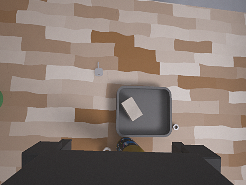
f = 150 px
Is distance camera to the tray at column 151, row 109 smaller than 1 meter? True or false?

true

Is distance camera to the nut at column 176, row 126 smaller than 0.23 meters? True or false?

false

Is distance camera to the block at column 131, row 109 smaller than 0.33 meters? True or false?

false

